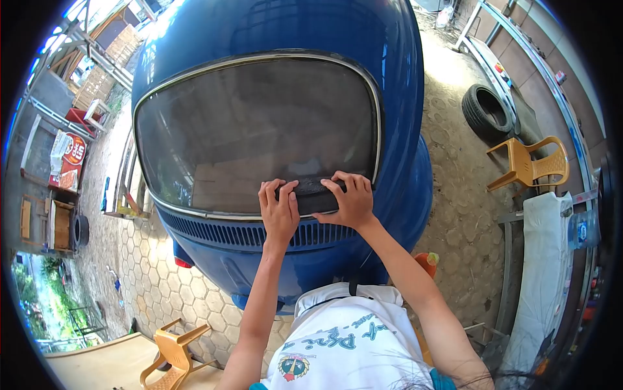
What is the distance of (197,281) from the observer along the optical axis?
1507mm

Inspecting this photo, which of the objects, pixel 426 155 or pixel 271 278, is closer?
pixel 271 278

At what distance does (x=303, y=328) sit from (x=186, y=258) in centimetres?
89.4

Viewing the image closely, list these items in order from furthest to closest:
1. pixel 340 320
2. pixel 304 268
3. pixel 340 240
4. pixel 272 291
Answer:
1. pixel 304 268
2. pixel 340 240
3. pixel 272 291
4. pixel 340 320

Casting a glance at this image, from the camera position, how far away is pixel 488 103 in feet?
4.580

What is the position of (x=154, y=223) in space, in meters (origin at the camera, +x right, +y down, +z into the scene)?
(-1.686, 0.219, 1.673)

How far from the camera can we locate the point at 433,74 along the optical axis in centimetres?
155.6

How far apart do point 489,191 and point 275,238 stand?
6.616 ft

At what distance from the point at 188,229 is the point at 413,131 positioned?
74.7 centimetres

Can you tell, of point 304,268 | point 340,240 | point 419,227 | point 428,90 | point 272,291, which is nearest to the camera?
point 272,291

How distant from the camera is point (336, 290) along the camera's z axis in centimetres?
52.3

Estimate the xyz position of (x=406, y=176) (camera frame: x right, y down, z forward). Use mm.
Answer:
(295, -80, 557)

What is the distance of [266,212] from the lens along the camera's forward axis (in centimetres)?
42.7

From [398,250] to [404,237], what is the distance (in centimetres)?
48.5

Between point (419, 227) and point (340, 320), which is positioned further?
point (419, 227)

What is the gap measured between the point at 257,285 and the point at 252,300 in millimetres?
38

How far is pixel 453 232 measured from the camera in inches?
51.46

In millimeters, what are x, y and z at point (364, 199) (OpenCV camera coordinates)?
(121, -8, 430)

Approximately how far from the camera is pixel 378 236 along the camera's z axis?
428mm

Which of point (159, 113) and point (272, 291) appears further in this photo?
point (159, 113)

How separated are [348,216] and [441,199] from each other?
4.487 feet

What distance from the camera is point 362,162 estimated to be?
1.574 ft

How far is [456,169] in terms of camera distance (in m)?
1.418
